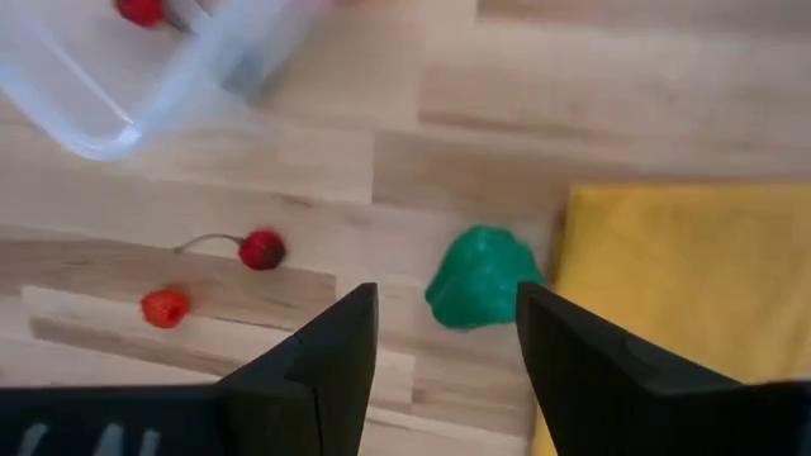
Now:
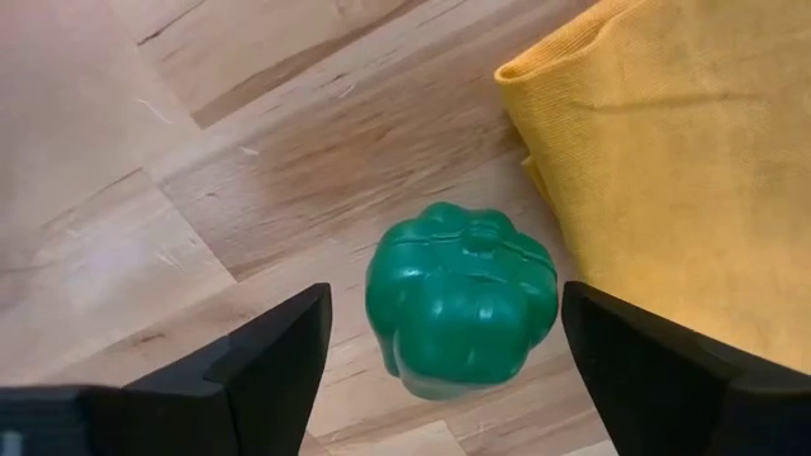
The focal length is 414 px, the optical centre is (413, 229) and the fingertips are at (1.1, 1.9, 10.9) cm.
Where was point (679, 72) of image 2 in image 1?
[649, 238]
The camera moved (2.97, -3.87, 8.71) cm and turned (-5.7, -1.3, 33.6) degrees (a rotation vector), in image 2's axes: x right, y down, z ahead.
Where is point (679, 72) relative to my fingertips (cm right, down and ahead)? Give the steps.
Match in image 1: (649, 238)
Lens distortion: small
Without the rotation = (649, 238) rotated by (5.7, 1.3, -33.6) degrees = (618, 60)
Parallax in x = 618 - 679 = -61 px
Pixels from centre = 618 - 413 = 205 px
Depth = (focal length * move right - pixels from centre * move ahead) / parallax = (414 * 2.97 - 205 * 8.71) / (-61) = (1229.58 - 1785.55) / (-61) = -555.97 / (-61) = 9.1 cm
Right of the camera = (x - centre x) * depth / focal length = (679 - 413) * 9.1 / 414 = 5.8 cm
Down from the camera = (y - centre y) * depth / focal length = (72 - 229) * 9.1 / 414 = -3.5 cm
Offset = (right, down, depth) - fingertips = (5.8, -3.5, 9.1) - (1.1, 1.9, 10.9) = (4.7, -5.4, -1.8) cm
Between the fingers? no
